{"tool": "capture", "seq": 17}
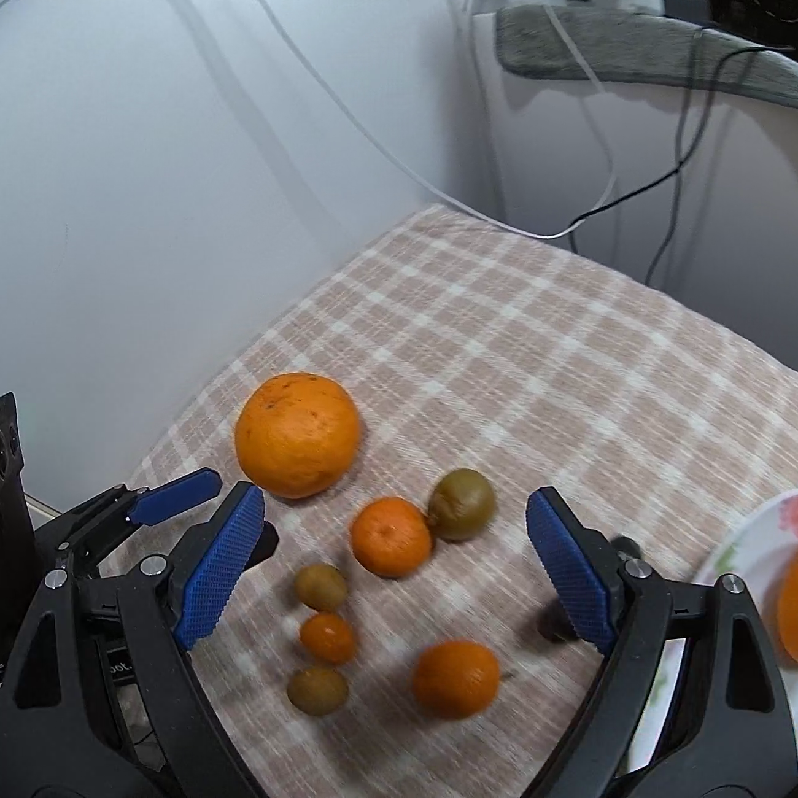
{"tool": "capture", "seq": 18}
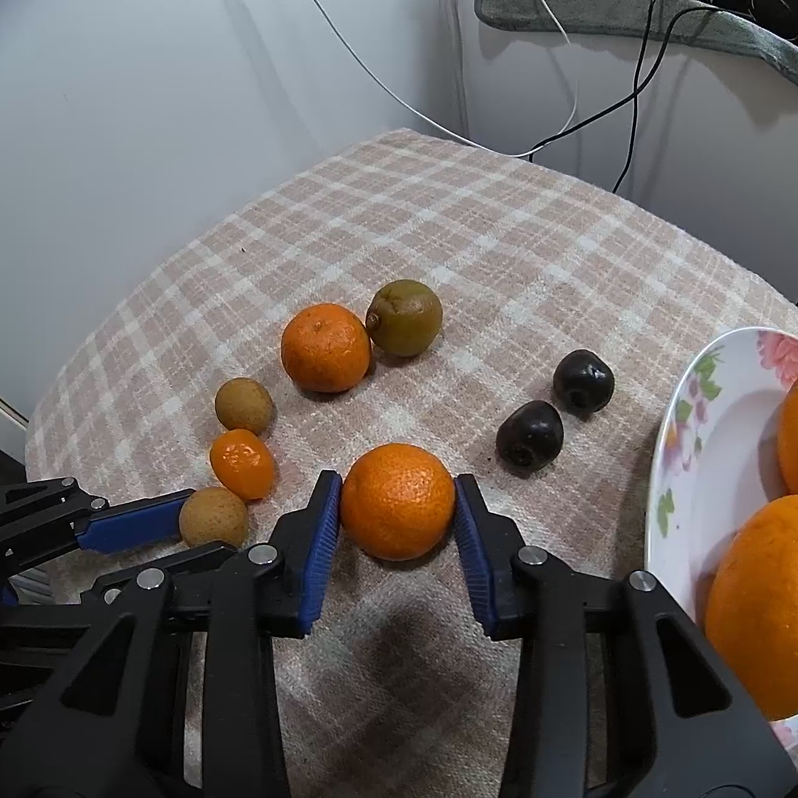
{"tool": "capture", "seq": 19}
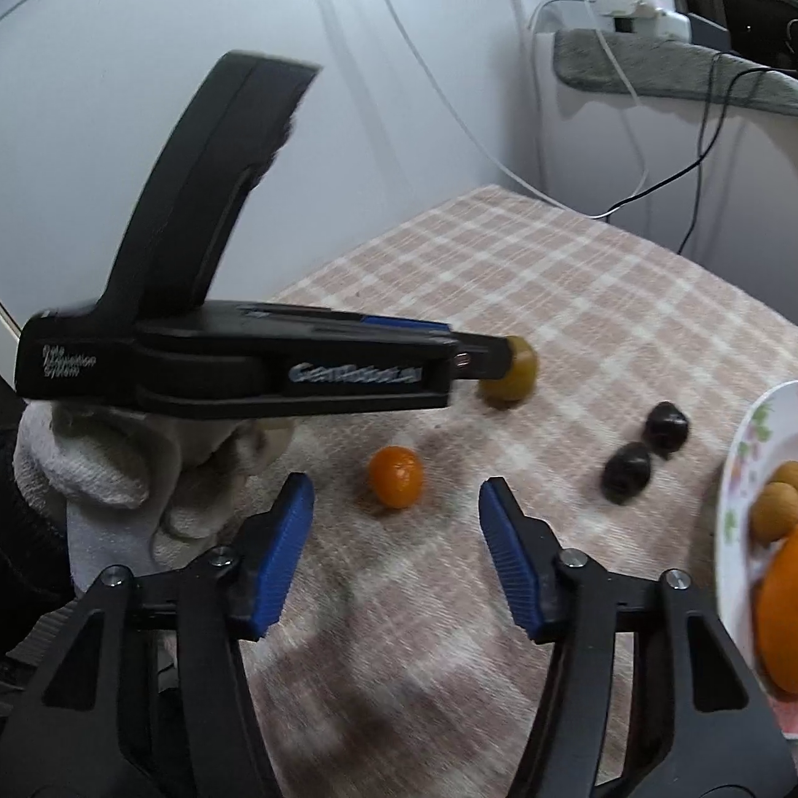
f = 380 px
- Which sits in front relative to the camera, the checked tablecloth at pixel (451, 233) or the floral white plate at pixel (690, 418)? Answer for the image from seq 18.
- the floral white plate
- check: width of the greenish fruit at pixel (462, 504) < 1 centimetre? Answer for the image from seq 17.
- nope
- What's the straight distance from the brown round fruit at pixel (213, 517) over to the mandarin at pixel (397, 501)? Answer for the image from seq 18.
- 6.6 centimetres
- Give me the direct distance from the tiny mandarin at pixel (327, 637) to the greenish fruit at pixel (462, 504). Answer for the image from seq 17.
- 8.9 centimetres
